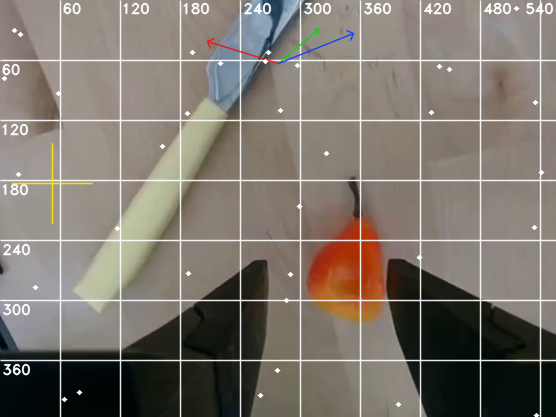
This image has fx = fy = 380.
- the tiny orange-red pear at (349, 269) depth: 13cm
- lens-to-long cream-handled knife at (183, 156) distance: 14cm
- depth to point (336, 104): 13cm
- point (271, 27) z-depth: 13cm
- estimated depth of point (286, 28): 13cm
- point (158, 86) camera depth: 15cm
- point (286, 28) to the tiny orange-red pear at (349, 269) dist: 8cm
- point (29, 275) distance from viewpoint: 20cm
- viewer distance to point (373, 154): 13cm
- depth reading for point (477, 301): 8cm
